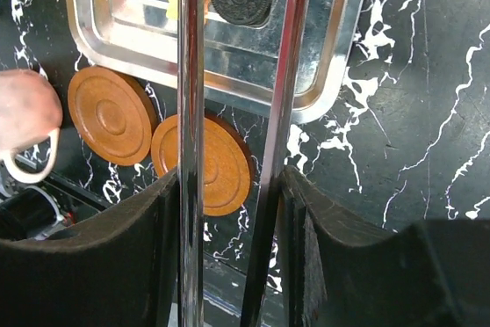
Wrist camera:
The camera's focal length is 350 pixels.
<question>If only the left half of the picture were kept, would the pink cup be cropped out?</question>
<answer>No</answer>
<question>With the camera turning rightward, would whatever is at the centre of the current view leave the shot earlier or later than the pink cup?</question>
<answer>Later</answer>
<question>To drag the brown saucer at (112, 111) toward the middle of the image, which side of it do you hold, left or right?</question>
<answer>Right</answer>
